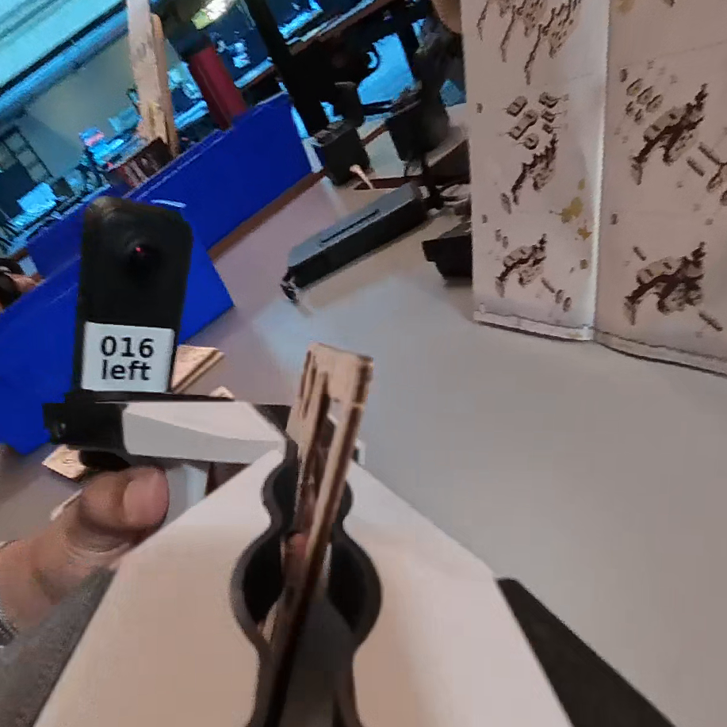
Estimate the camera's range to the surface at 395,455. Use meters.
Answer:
0.318 m
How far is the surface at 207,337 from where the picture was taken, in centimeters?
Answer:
64.0 cm
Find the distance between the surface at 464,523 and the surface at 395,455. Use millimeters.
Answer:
71 mm
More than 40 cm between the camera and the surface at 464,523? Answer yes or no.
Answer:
no
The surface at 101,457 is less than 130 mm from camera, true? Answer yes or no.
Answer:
no
